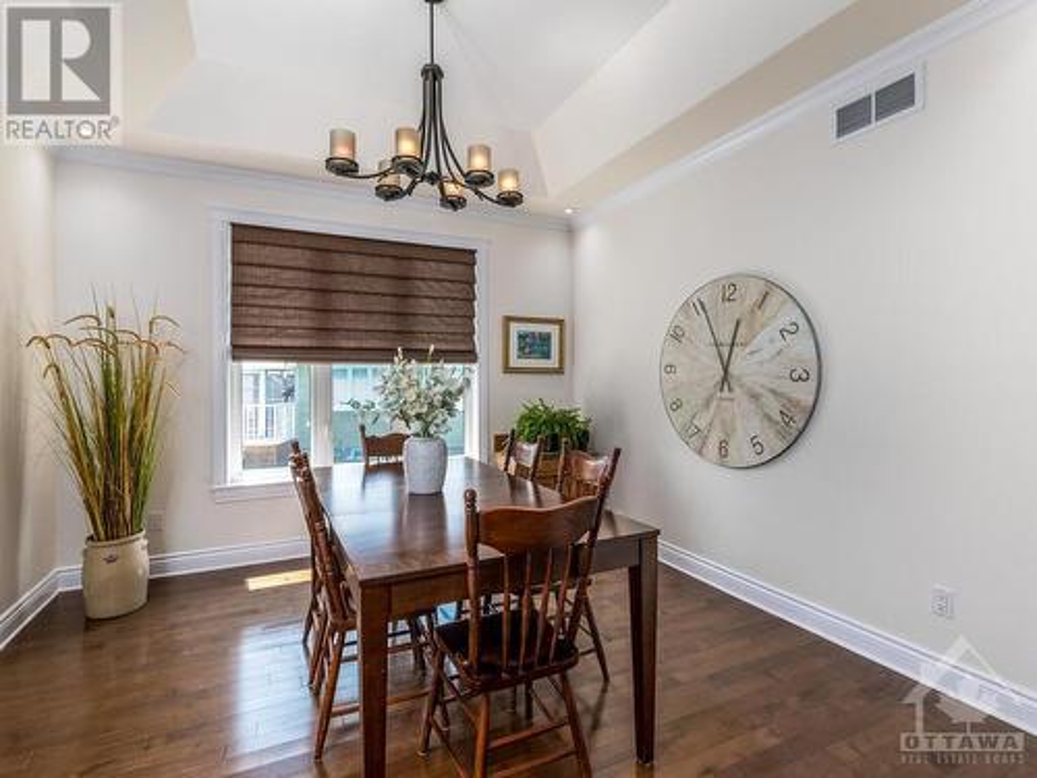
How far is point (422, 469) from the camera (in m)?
2.324
